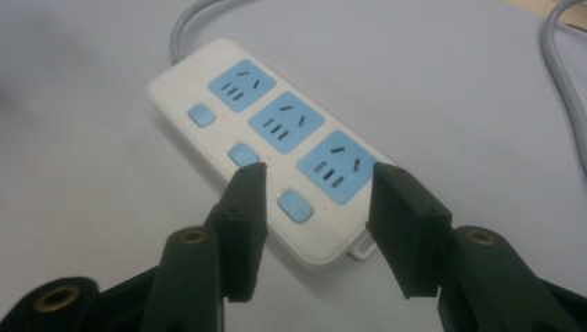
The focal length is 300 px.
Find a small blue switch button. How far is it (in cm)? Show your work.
Location: (292, 204)
Opposite edges: (283, 194), (307, 218)
Size in pixels = sqrt((307 - 283)^2 + (218 - 194)^2) = 34 px
Real size ≈ 1.8 cm
Depth = focal length * real size / size in pixels = 300 * 1.8 / 34 = 15.9 cm
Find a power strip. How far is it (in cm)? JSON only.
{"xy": [249, 121], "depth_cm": 17.9}
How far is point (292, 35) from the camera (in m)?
0.254
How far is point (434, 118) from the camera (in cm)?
20.8
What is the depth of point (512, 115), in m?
0.206
